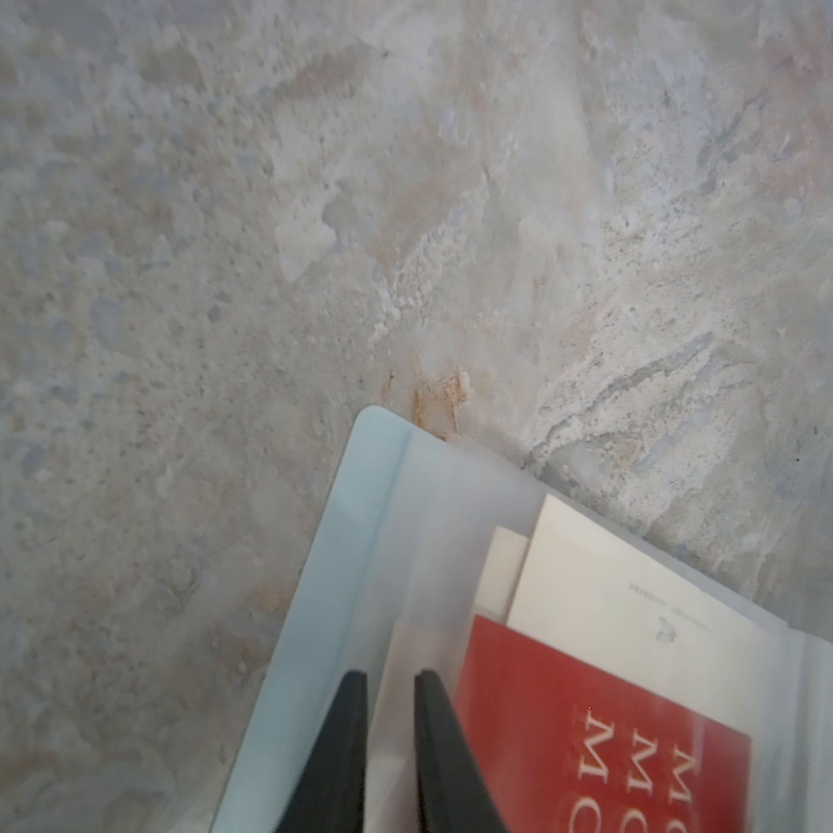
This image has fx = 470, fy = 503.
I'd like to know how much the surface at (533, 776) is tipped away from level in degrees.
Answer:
Approx. 7°.
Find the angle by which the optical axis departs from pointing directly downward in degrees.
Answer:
Approx. 34°.
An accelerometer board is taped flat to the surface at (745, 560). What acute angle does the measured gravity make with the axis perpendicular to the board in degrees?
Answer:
Approx. 0°.
